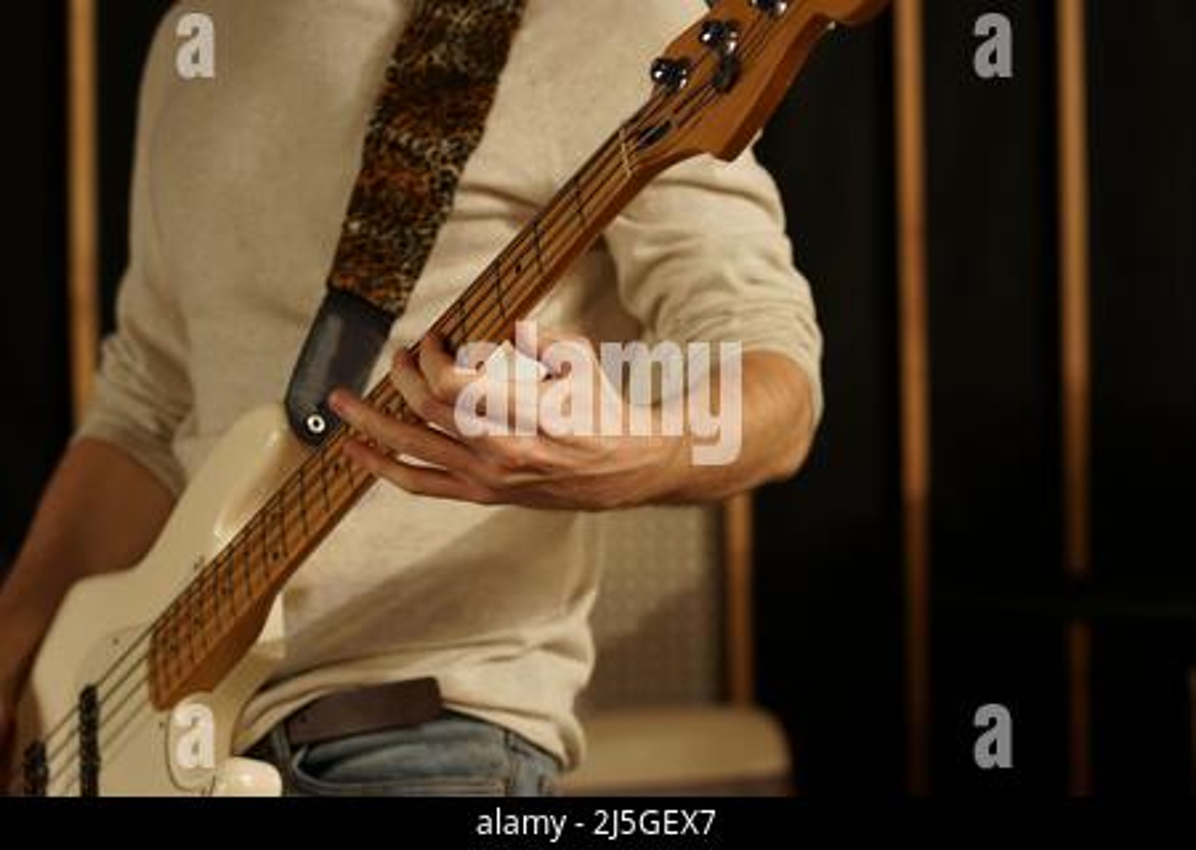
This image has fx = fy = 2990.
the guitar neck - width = 0.05 m
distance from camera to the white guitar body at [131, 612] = 2.57 m
